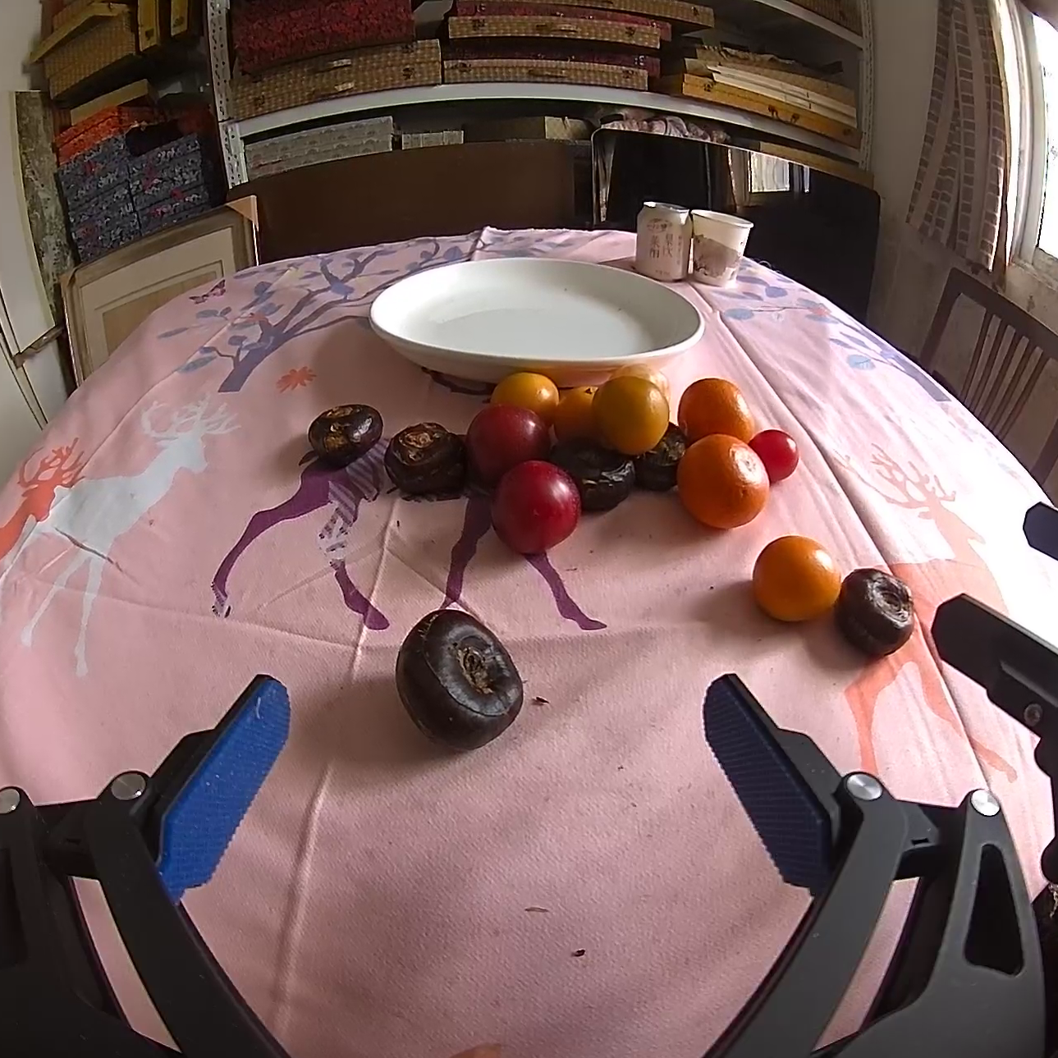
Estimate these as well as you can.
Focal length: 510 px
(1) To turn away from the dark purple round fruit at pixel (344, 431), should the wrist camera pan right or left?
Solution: Right
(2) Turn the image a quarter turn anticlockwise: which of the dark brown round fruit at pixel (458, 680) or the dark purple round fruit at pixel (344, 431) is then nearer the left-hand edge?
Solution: The dark purple round fruit
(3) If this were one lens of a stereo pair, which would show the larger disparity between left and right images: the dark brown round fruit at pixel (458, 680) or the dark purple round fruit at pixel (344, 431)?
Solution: The dark brown round fruit
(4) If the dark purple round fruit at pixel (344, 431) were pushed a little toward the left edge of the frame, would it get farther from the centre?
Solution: Yes
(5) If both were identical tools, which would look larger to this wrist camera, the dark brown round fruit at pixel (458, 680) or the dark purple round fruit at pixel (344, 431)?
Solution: The dark brown round fruit
